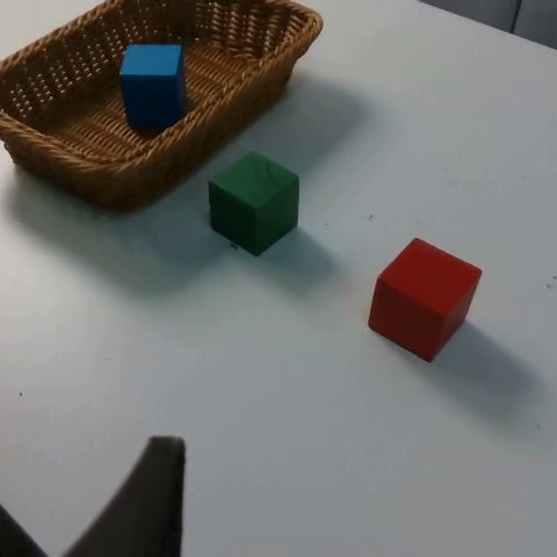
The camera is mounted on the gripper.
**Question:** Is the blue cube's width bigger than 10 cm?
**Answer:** No

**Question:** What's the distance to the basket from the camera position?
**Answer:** Approx. 52.0 cm

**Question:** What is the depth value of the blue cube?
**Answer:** Approx. 60.6 cm

